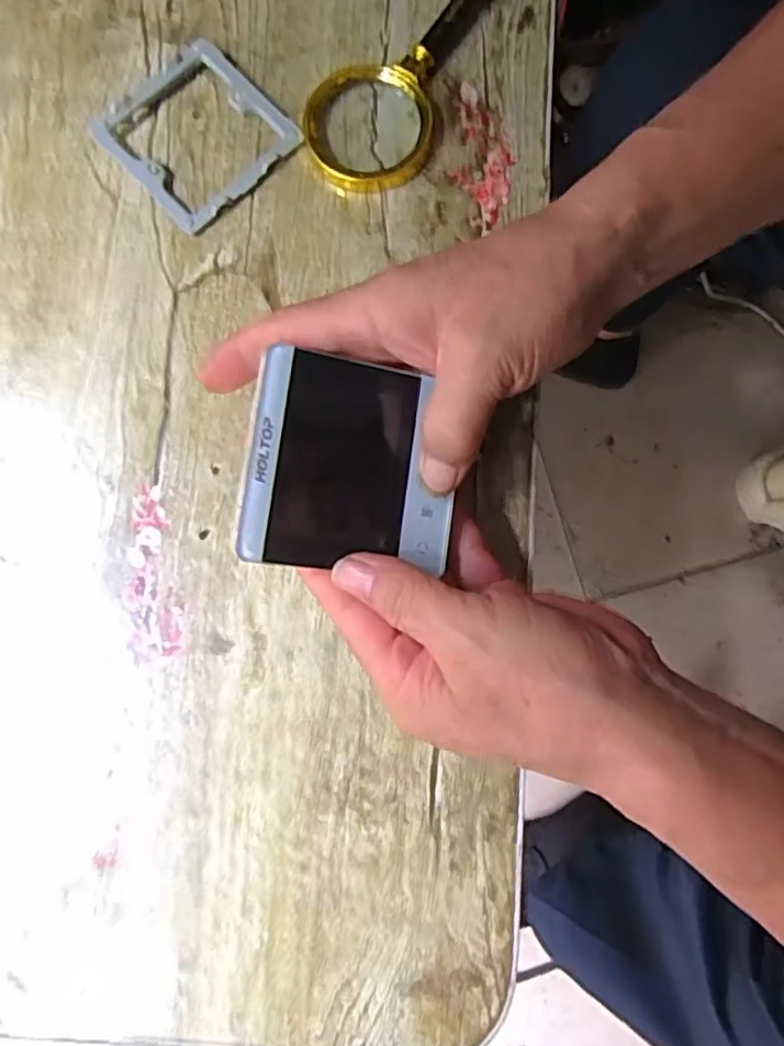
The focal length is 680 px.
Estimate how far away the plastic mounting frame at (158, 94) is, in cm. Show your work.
Edges: (144, 80), (253, 192)
Real span ≈ 8.4 cm
Apparent span = √((253 − 144)² + (192 − 80)²) = 156 px
Distance from the camera = focal length × real span ÷ apparent span = 680 × 8.4 ÷ 156 = 36.6 cm
